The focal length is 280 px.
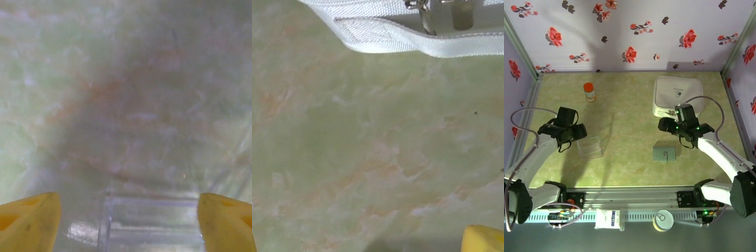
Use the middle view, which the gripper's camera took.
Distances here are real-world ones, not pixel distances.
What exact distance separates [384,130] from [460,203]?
0.074m

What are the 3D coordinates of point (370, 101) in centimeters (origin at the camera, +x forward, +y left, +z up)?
(22.5, 0.6, 1.9)

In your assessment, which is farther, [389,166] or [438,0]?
[389,166]

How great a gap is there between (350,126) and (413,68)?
6.7cm

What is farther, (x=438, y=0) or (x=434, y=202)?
(x=434, y=202)

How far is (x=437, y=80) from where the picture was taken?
211 mm

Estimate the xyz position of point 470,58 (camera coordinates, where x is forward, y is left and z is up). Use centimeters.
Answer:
(20.6, -6.5, 4.8)

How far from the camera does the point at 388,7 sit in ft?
0.505

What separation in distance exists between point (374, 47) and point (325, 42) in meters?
0.056

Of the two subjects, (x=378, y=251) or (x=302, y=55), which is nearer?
(x=378, y=251)

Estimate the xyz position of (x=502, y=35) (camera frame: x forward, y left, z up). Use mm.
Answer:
(144, -61, 44)

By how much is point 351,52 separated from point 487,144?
0.128 metres

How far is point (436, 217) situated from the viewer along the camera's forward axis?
0.196m

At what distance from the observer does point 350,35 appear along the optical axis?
0.194 metres

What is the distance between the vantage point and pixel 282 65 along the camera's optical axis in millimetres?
257

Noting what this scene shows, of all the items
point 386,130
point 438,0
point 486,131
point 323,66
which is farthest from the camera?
point 323,66

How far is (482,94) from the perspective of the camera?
200 mm

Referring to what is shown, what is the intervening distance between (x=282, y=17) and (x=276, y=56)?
0.040 m

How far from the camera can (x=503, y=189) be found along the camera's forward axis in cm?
18.7

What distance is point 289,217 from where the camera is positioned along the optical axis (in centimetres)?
23.1

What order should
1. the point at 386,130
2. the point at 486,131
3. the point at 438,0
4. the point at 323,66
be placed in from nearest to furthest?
the point at 438,0 < the point at 486,131 < the point at 386,130 < the point at 323,66

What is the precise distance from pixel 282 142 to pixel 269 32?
11.1 centimetres

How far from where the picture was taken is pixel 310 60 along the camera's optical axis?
24.9cm
